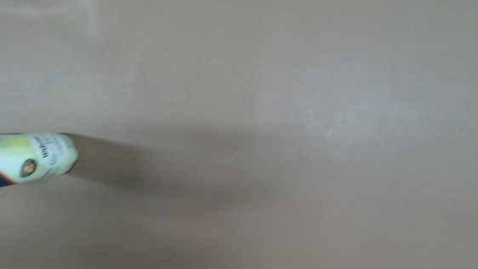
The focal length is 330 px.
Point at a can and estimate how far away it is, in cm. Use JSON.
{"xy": [12, 158], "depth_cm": 42.9}
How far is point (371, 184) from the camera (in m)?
0.528
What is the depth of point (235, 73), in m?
0.526
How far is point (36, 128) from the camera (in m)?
0.575
